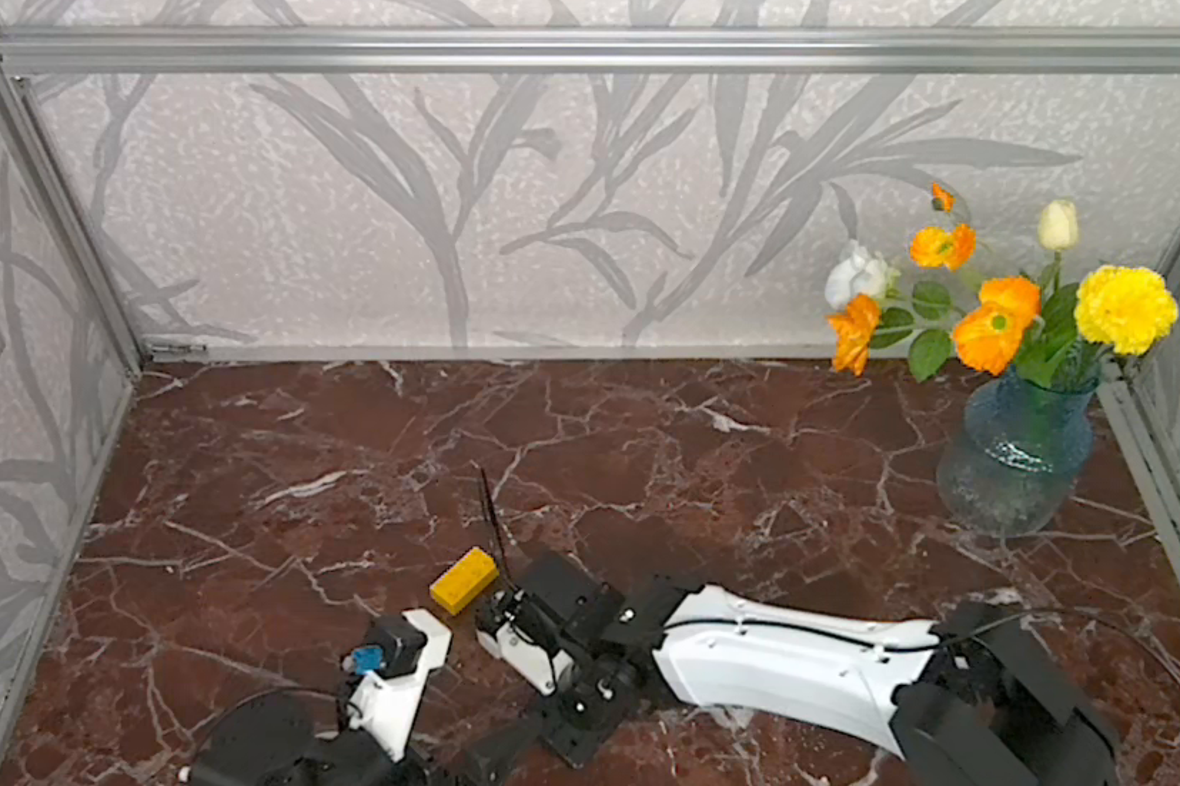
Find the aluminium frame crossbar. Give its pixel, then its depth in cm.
(1170, 52), 95.7 cm
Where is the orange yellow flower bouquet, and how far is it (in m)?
(1053, 327), 0.882 m
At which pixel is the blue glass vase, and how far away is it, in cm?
(1020, 452), 99.3 cm
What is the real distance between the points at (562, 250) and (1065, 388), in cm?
53.4
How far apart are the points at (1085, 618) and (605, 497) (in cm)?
48.5
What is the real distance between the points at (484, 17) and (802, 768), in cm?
73.0
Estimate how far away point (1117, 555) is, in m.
1.066
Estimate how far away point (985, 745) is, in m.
0.519
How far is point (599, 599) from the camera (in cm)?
74.9
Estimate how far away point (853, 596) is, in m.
1.033
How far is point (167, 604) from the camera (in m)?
1.027
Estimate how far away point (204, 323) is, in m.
1.237
